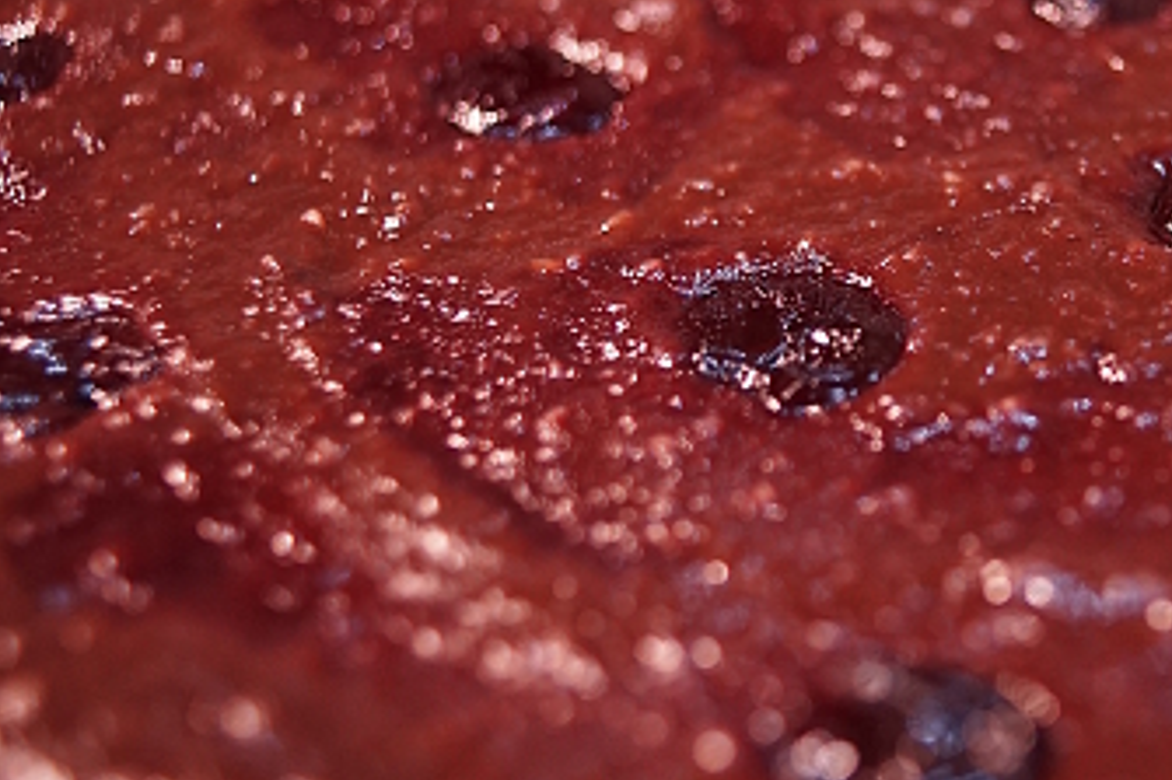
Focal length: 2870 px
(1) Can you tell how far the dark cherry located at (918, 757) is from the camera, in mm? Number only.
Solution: 202
